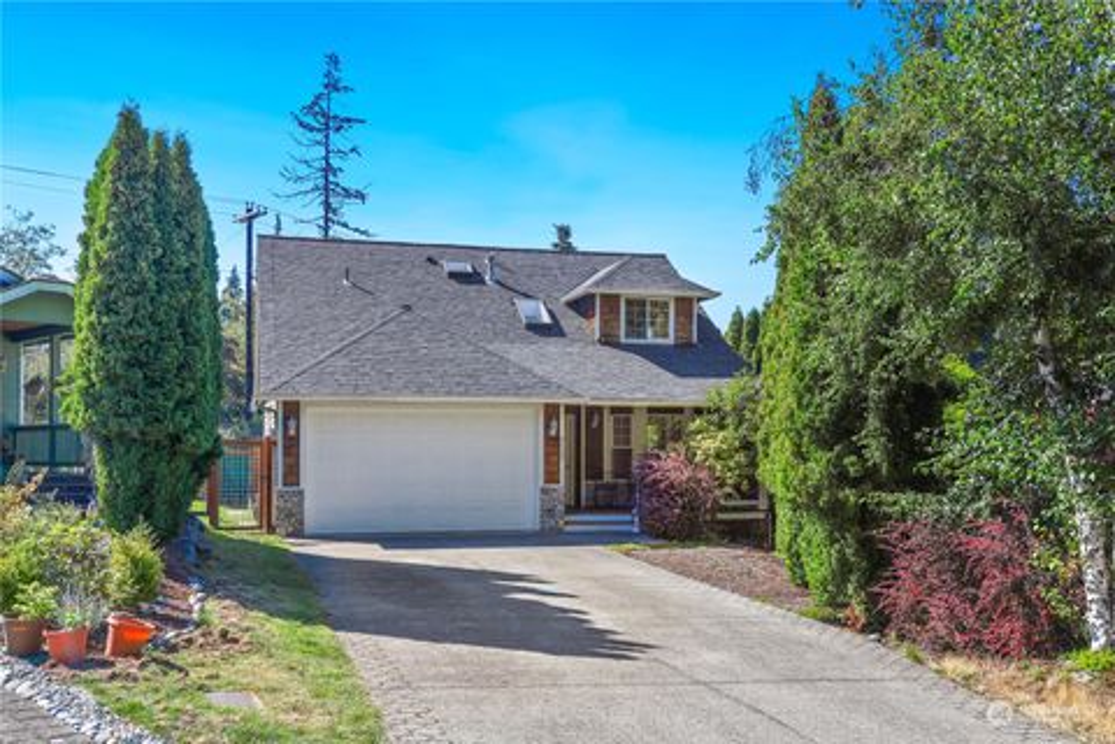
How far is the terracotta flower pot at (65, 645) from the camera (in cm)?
732.8
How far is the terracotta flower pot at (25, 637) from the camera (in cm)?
750.8
